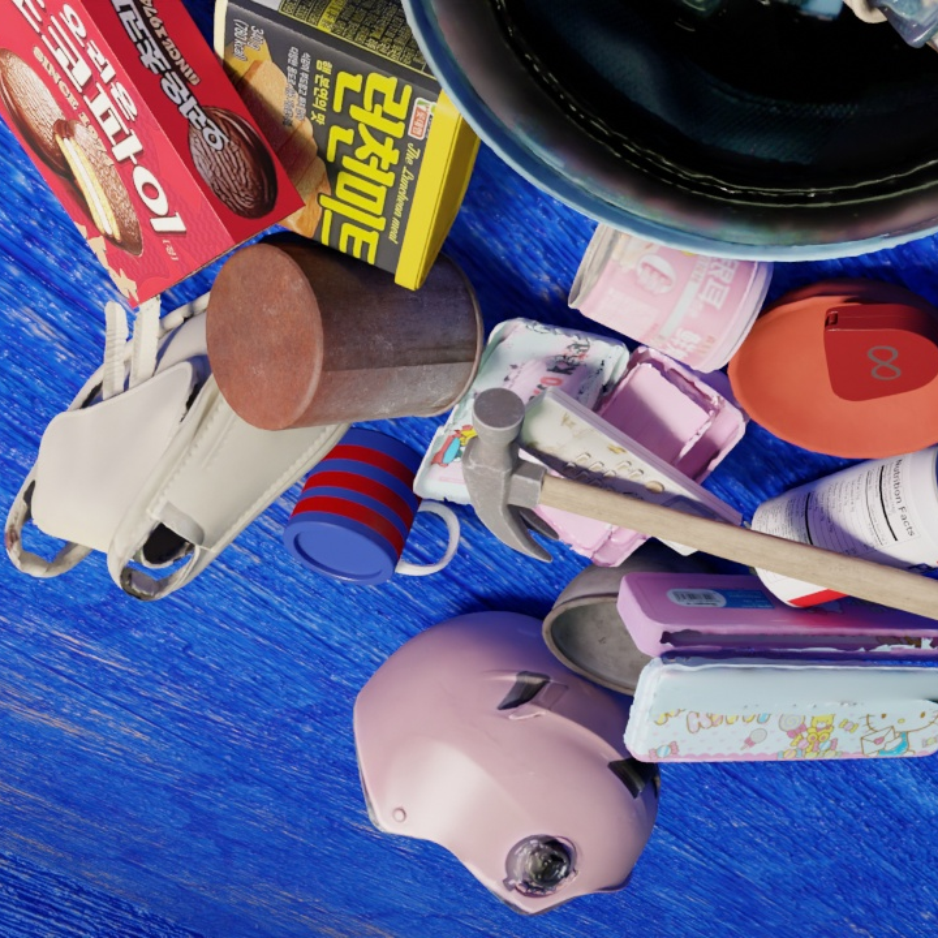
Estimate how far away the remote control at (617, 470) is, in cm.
65.6
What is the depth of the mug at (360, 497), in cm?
79.7
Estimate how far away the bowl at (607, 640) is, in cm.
82.9
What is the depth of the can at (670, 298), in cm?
55.7
